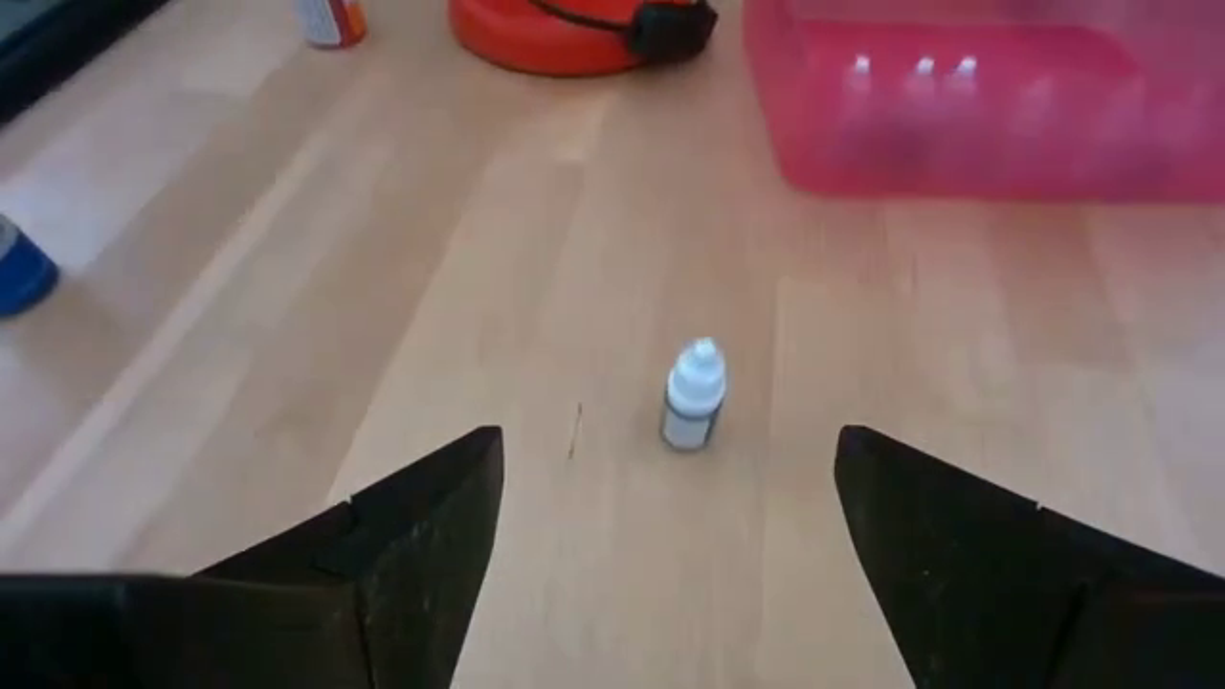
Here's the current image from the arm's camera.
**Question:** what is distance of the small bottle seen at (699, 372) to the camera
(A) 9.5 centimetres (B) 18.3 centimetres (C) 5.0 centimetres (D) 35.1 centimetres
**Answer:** (B)

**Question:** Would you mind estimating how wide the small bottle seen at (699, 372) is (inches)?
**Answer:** 0.7 inches

